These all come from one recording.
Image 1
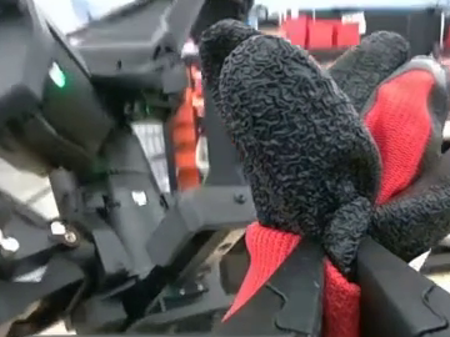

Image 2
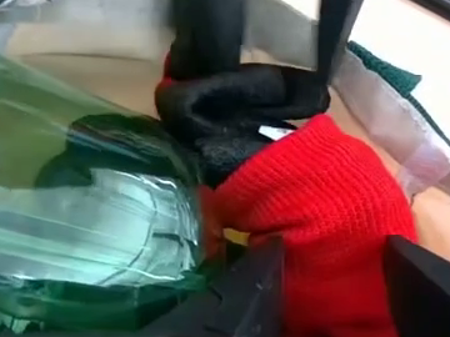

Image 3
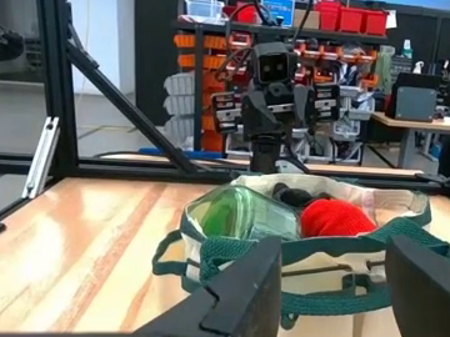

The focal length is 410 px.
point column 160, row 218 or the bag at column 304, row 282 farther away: point column 160, row 218
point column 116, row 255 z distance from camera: 511 mm
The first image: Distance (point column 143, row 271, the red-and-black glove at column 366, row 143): 140 mm
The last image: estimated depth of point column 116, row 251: 518 mm
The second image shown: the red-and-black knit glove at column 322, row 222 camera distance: 101 mm
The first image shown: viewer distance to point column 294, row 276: 77 mm
